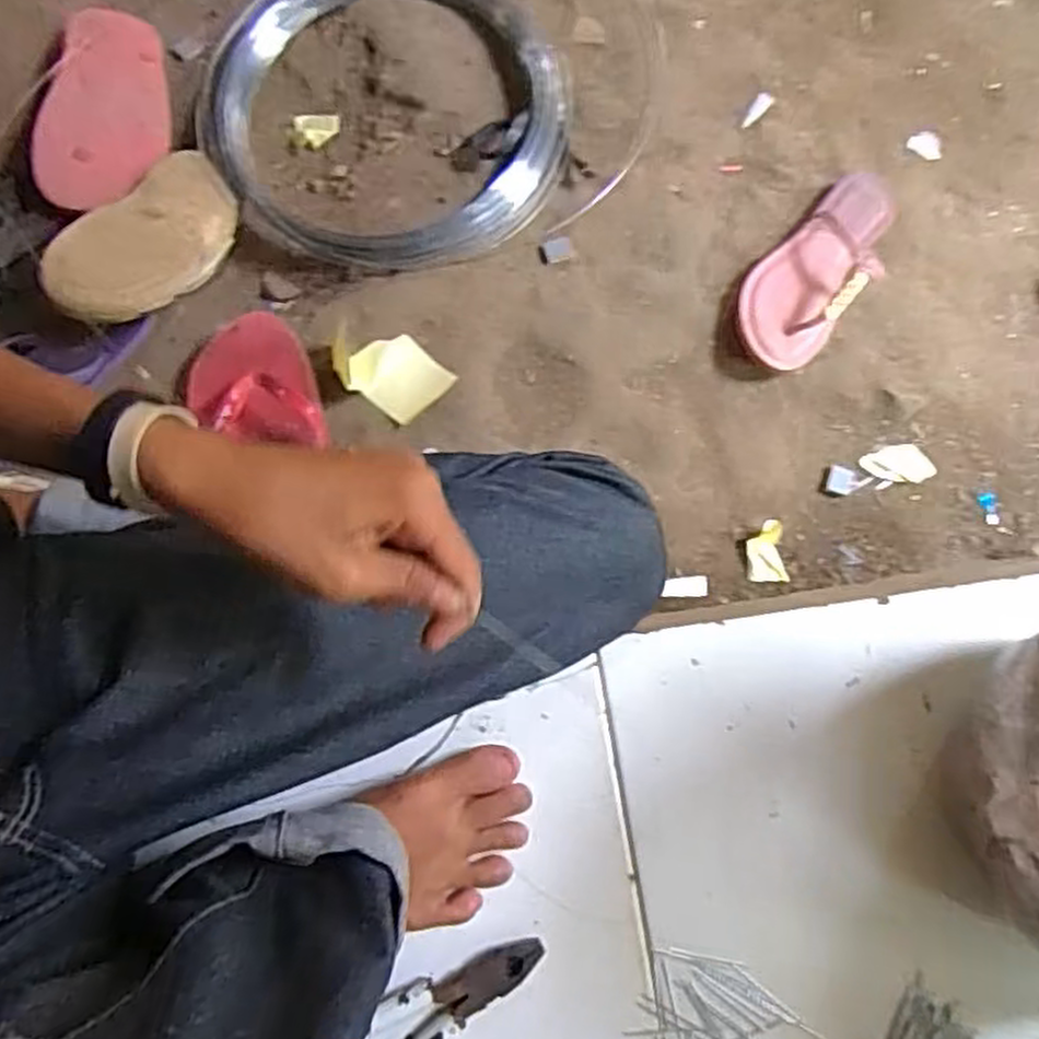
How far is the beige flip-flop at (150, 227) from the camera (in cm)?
77.4
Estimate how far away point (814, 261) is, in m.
0.752
